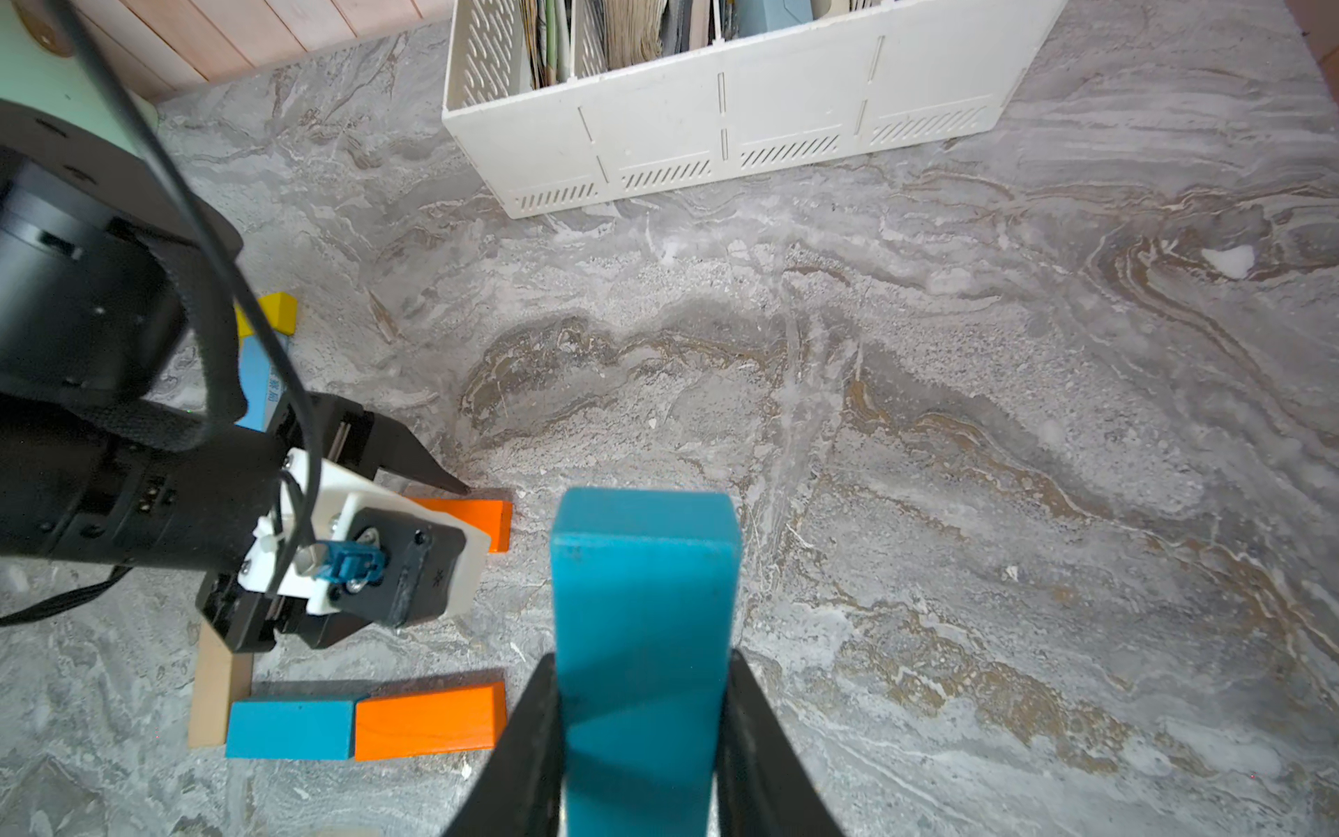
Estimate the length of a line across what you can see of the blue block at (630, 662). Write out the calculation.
True span ≈ 2.8 cm
Endpoints: (556, 662), (727, 662)
Span in the image = 727 - 556 = 171 px
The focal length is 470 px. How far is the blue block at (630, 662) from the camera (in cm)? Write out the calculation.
Distance from the camera = focal length · true span / span in the image = 470 · 2.8 / 171 = 7.7 cm
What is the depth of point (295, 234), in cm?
42.0
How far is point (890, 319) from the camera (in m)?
0.28
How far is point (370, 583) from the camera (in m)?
0.18
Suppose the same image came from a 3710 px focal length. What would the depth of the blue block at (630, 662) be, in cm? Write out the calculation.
Distance from the camera = focal length · true span / span in the image = 3710 · 2.8 / 171 = 60.7 cm
